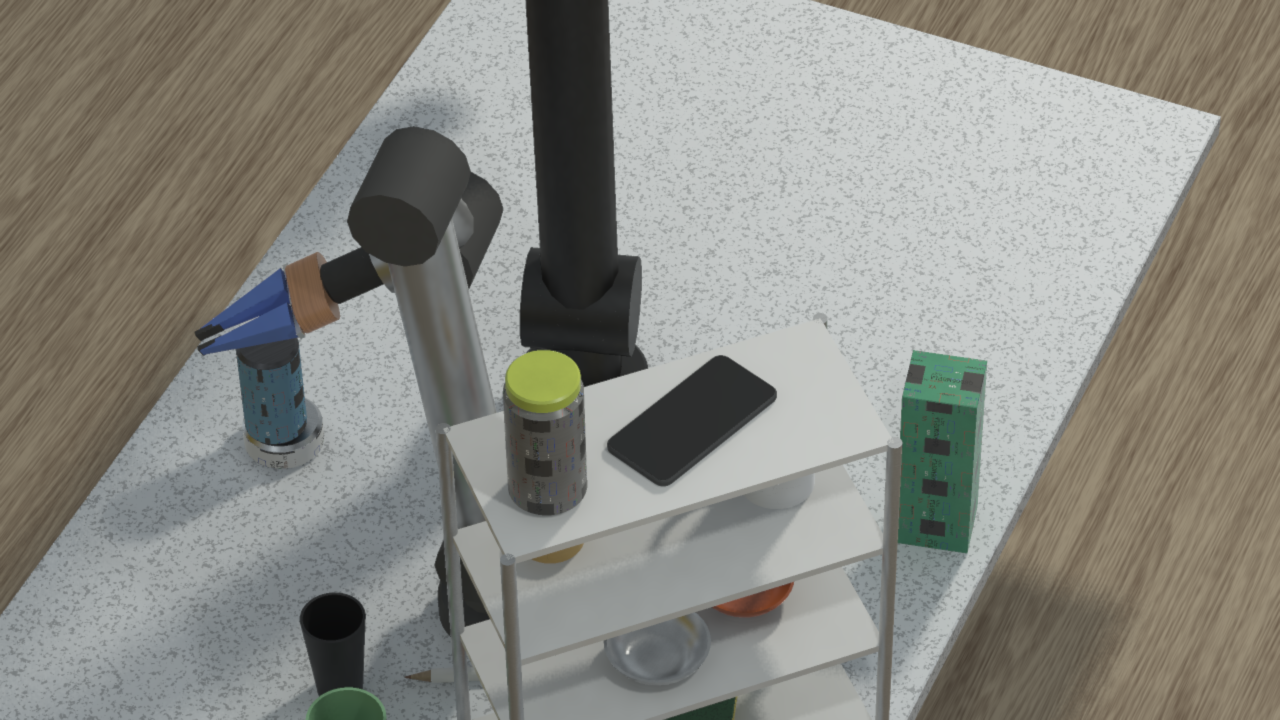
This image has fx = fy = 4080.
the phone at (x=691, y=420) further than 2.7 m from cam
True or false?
true

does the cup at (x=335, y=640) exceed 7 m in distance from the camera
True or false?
false

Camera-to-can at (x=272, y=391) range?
4.25 m

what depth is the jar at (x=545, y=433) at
3.61 m

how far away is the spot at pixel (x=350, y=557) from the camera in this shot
4.24 m

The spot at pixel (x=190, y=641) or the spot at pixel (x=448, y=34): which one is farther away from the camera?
the spot at pixel (x=448, y=34)

